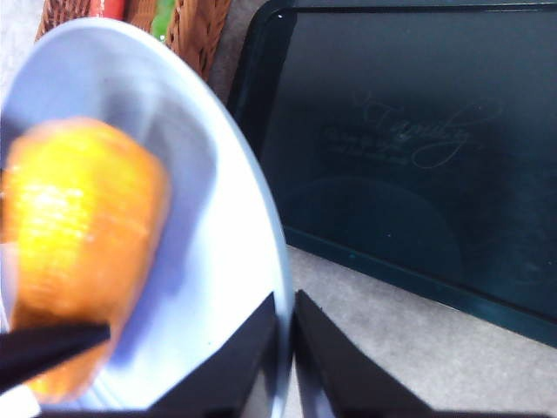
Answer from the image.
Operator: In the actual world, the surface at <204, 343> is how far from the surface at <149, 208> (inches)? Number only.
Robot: 2.2
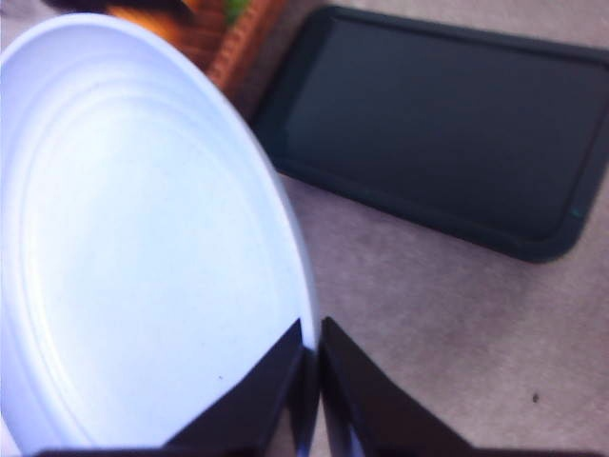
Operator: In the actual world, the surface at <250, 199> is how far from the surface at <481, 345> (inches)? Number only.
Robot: 7.9
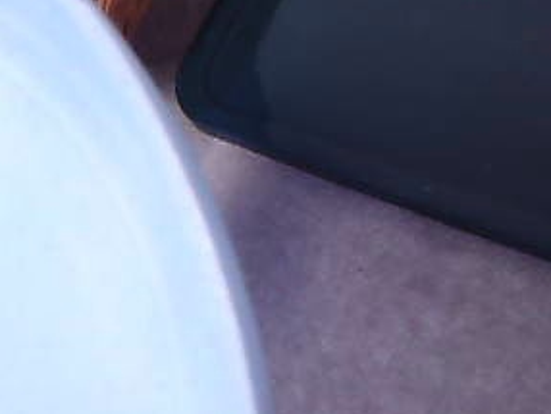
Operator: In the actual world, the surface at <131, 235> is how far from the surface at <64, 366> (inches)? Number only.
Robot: 1.1
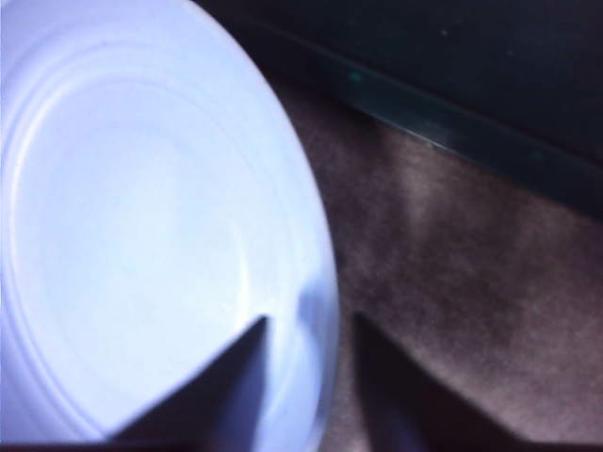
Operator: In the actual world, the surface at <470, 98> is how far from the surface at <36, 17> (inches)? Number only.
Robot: 5.6
